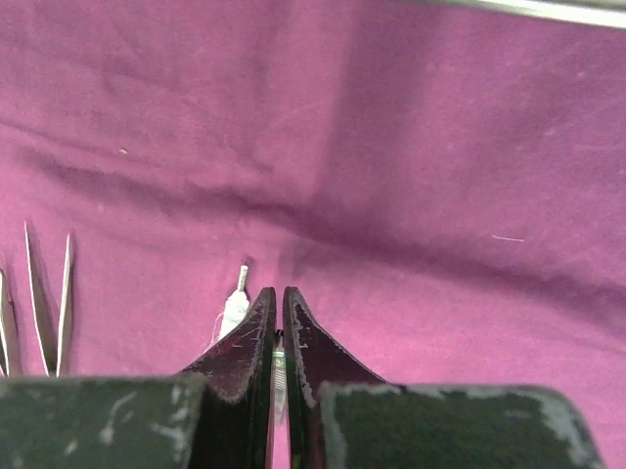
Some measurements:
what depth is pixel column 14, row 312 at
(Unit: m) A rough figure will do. approximately 0.19 metres
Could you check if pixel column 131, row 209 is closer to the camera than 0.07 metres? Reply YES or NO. NO
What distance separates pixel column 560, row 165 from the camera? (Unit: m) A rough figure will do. approximately 0.13 metres
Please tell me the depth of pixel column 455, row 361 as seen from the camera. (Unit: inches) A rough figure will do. approximately 7 inches
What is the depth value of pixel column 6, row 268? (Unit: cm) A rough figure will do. approximately 18 centimetres
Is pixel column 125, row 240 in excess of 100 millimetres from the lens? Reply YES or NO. YES
